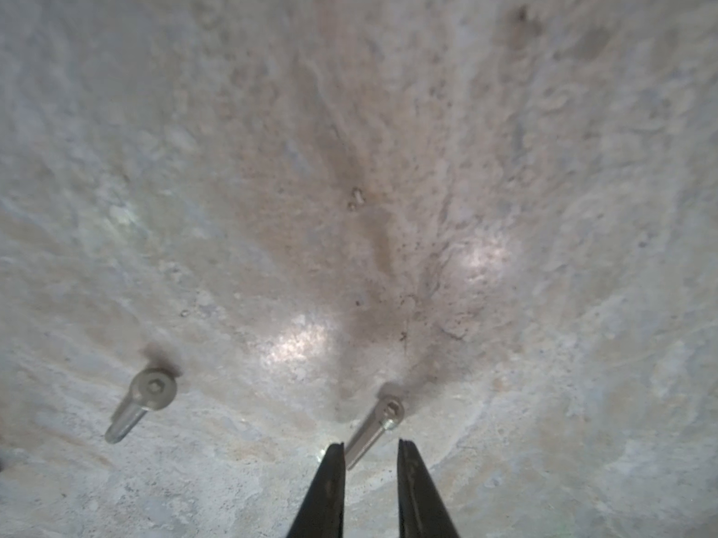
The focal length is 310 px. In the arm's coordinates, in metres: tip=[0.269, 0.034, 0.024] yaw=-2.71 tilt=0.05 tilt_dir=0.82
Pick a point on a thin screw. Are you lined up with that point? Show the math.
Thin screw: pixel (387, 415)
Spot straight below the gripper: (368, 431)
Gap right in the picture: about 0.006 m
Gap up in the picture: about 0.009 m
Picture right, in the arm's axes = (cos(yaw), sin(yaw)) = (cos(-2.71), sin(-2.71)) = (-0.908, -0.418)
Picture up, in the arm's axes = (-sin(yaw), cos(yaw)) = (0.418, -0.908)
Move = gap right * picture right + gap up * picture up = 0.006 * (-0.908, -0.418) + 0.009 * (0.418, -0.908) = (-0.002, -0.011) m
Target = tip + move = (0.269, 0.034) + (-0.002, -0.011) = (0.267, 0.023) m
Distance to move = sqrt((-0.002)^2 + (-0.011)^2) = 0.011 m
Lined up (within 0.02 m)? 0.011 < 0.02, so yes
